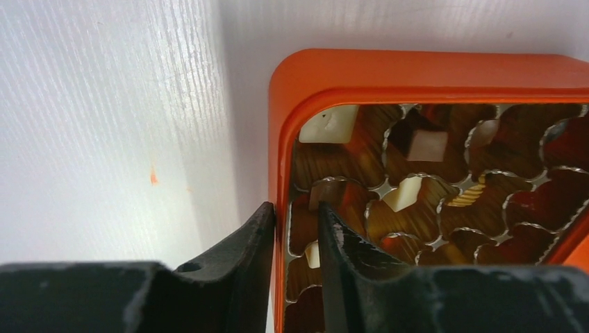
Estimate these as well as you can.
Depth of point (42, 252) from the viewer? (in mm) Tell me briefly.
Its depth is about 188 millimetres.
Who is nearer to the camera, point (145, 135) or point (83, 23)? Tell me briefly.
Point (83, 23) sits closer.
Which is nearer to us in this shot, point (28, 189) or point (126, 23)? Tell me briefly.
Looks like point (126, 23).
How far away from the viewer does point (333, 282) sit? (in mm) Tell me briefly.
Maybe 77 millimetres.
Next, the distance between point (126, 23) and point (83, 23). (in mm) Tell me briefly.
They're about 17 millimetres apart.
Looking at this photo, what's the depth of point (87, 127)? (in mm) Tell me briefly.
Somewhere near 147 millimetres.
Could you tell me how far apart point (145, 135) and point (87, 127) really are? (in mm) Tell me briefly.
I'd say 26 millimetres.
